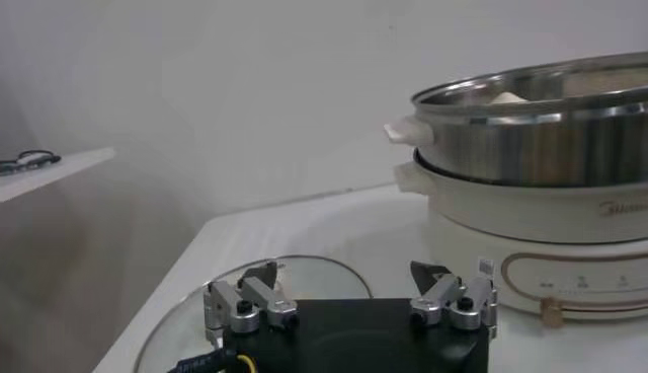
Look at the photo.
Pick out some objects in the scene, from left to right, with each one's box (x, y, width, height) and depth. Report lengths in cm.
1. white shelf: [0, 148, 115, 55], 43.0 cm
2. black cable: [0, 149, 62, 26], 55.4 cm
3. glass pot lid: [135, 255, 237, 118], 41.1 cm
4. white electric cooker: [385, 53, 263, 273], 27.7 cm
5. white food piece: [490, 92, 38, 12], 43.3 cm

